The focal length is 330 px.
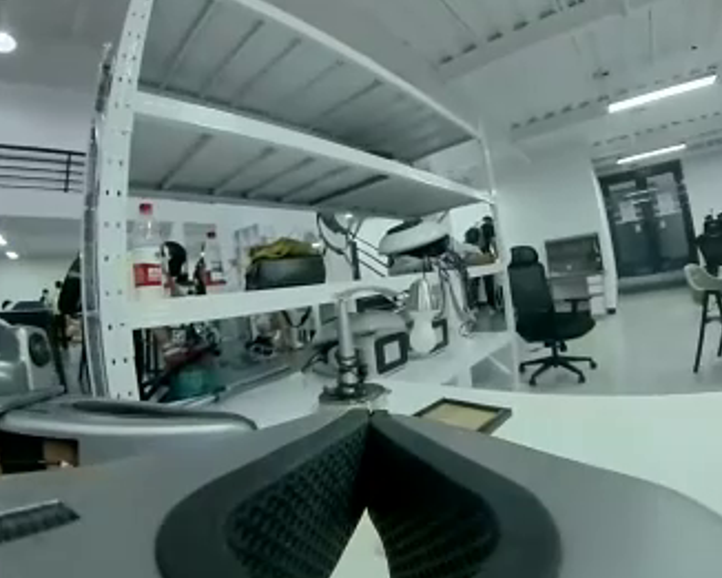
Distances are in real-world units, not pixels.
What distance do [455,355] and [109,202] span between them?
1.45 meters

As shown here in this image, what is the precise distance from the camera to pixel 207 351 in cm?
200.8

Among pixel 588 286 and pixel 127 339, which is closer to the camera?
pixel 127 339

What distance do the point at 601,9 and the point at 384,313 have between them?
2.62m

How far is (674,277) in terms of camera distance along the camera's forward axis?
3897 mm

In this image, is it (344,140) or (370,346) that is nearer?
(370,346)

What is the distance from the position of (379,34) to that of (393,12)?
23.5 centimetres

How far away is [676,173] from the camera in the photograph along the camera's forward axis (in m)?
3.58

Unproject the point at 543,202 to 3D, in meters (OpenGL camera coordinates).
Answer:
(2.608, 1.181, -4.245)

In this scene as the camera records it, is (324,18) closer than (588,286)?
Yes

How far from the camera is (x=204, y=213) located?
198.18 inches

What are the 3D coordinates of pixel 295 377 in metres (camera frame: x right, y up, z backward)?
(-0.268, -0.367, -1.365)

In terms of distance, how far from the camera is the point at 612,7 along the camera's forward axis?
1487 millimetres

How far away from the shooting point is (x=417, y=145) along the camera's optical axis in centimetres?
191.9

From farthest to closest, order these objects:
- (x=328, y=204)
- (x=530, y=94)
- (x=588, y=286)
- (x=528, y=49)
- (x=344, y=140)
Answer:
(x=588, y=286), (x=530, y=94), (x=528, y=49), (x=344, y=140), (x=328, y=204)

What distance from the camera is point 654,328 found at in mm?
2890

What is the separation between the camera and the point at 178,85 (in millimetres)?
1047

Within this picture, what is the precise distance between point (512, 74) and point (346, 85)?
2.44 meters

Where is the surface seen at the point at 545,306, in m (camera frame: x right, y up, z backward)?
(1.537, -0.179, -2.574)

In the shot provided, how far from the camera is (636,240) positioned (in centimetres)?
406.3

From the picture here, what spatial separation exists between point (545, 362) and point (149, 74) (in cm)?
313.3

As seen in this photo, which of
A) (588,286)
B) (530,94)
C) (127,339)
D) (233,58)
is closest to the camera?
(127,339)

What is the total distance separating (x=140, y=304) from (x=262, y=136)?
18.81 inches
